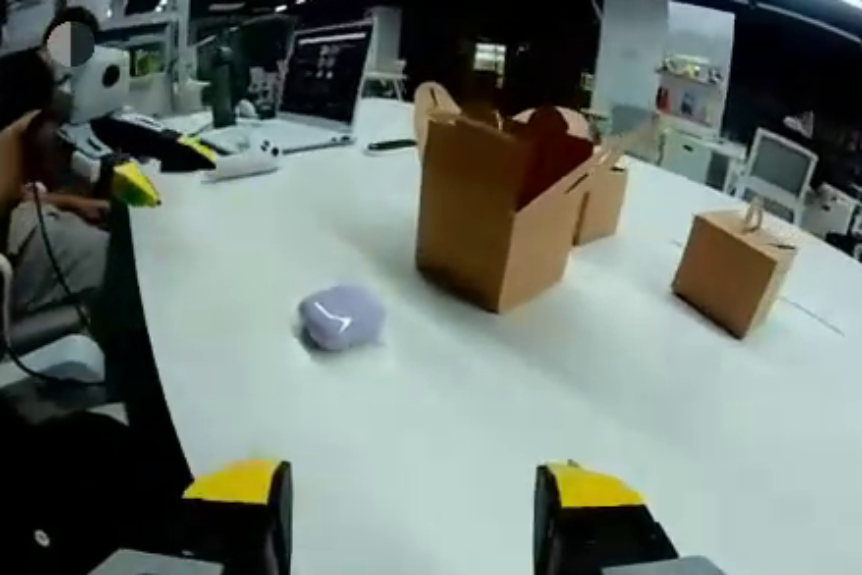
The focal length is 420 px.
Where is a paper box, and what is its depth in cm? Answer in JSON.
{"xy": [503, 187], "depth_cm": 26.7}
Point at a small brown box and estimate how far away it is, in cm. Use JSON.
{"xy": [607, 191], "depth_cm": 42.8}
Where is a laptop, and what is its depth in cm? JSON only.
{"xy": [328, 59], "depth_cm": 84.2}
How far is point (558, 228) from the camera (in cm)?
31.3
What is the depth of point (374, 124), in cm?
107.9
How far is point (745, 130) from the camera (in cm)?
283.5
